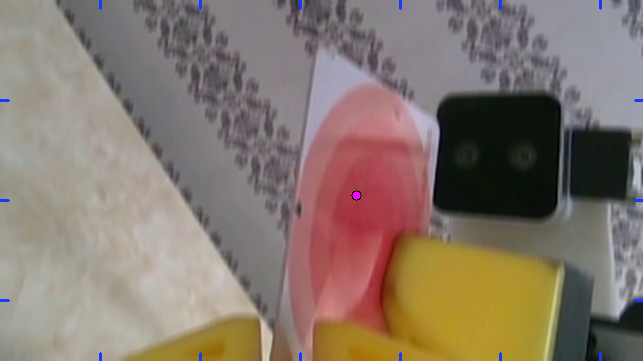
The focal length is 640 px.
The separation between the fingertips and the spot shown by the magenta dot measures twenty-eight millimetres.
